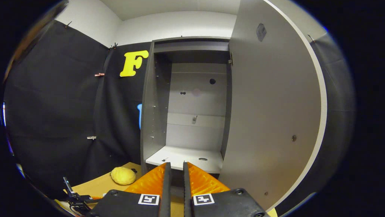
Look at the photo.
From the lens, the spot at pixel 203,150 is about 0.649 m away.
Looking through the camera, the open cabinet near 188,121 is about 0.693 m away.
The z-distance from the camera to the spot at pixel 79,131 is 0.697 m.
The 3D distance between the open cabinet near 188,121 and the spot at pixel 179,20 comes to 1.336 m.
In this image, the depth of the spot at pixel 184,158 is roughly 0.500 m.
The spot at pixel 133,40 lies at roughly 1.031 m from the camera.
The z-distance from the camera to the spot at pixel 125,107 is 0.920 m.
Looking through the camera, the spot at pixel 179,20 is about 1.063 m away.
